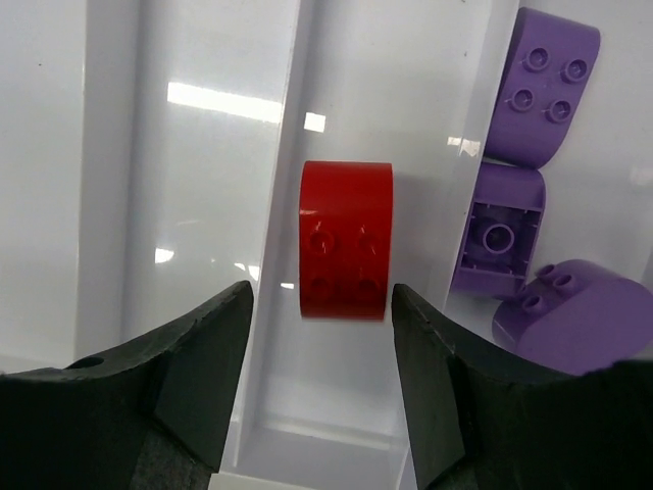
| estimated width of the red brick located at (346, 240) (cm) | 3.2 |
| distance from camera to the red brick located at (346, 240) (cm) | 14.1 |
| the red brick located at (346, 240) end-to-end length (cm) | 5.9 |
